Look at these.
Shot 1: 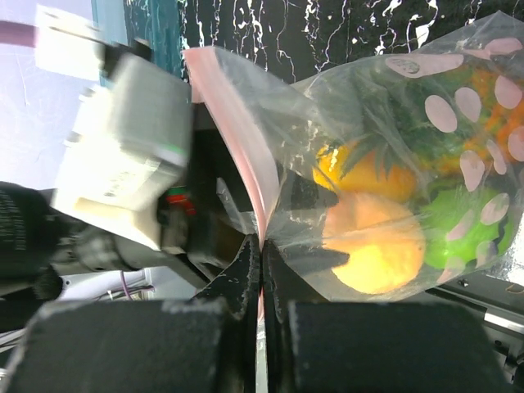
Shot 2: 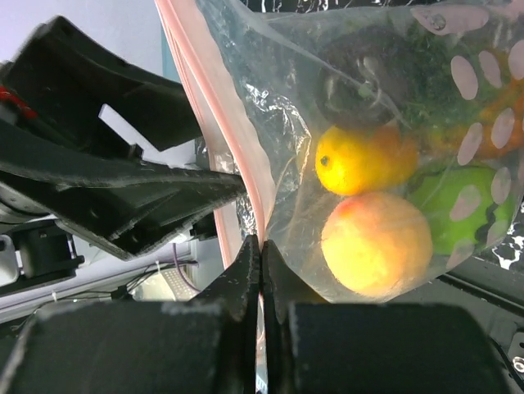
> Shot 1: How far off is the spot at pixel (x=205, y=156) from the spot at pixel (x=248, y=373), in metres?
0.134 m
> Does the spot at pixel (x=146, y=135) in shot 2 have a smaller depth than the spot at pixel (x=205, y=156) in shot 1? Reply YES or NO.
NO
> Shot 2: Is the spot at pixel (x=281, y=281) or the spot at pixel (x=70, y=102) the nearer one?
The spot at pixel (x=281, y=281)
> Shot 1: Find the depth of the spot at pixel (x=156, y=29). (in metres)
0.667 m
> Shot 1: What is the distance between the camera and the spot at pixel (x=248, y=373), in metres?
0.063 m
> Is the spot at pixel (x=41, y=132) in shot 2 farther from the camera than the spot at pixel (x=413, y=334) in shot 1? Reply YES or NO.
YES
